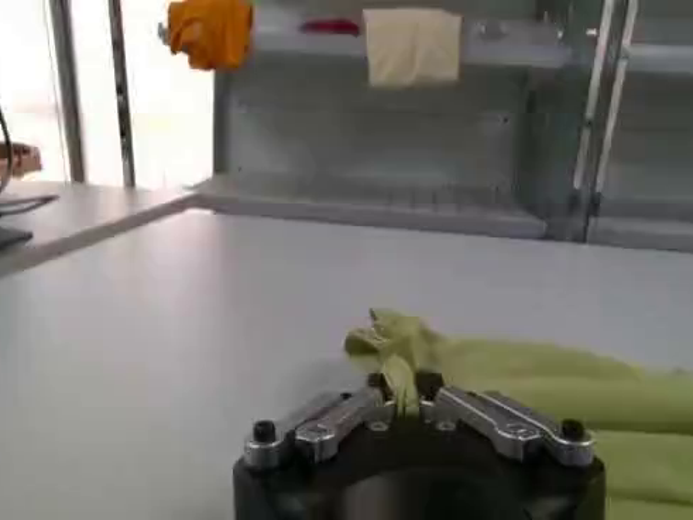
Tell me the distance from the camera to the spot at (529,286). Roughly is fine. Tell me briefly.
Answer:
Roughly 42 centimeters.
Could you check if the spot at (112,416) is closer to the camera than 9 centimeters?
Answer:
No.
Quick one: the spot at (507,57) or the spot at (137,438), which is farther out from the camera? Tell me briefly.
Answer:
Looks like the spot at (507,57).
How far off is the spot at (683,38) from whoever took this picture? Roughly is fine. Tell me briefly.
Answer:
Depth: 122 centimeters.
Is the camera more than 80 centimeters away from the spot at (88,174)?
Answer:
Yes.
